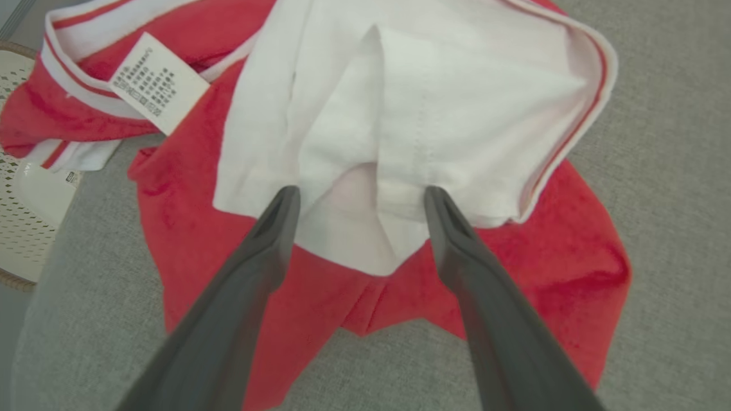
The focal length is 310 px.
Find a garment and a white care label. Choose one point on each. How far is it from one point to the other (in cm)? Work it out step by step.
Garment: pixel (203, 12), depth ≈ 12.3 cm
White care label: pixel (160, 86), depth ≈ 11.7 cm
Difference in the image plane ≈ 3.4 cm
Depth difference = 12.3 - 11.7 = 0.6 cm
Total distance = √(difference in the image plane² + depth difference²) = √(3.4² + 0.6²) = 3.5 cm
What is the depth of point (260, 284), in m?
0.075
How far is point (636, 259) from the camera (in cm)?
13.6
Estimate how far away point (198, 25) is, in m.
0.122
